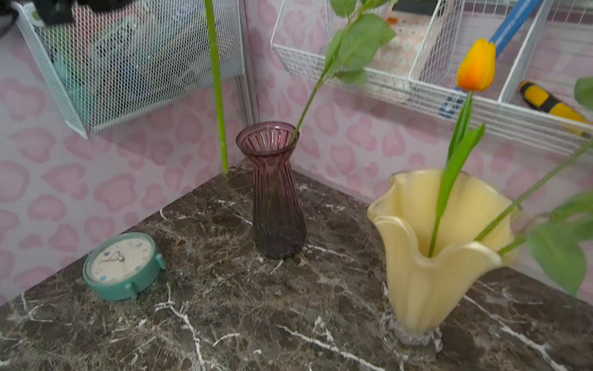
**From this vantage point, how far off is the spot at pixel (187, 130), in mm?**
779 mm

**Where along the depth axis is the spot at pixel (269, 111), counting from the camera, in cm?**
88.3 cm

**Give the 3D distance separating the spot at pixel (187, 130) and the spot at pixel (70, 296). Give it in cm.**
40.9 cm

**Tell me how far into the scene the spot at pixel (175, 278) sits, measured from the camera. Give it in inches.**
22.3 in

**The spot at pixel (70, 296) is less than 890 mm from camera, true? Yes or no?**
yes

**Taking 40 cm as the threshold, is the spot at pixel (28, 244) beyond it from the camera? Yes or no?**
yes

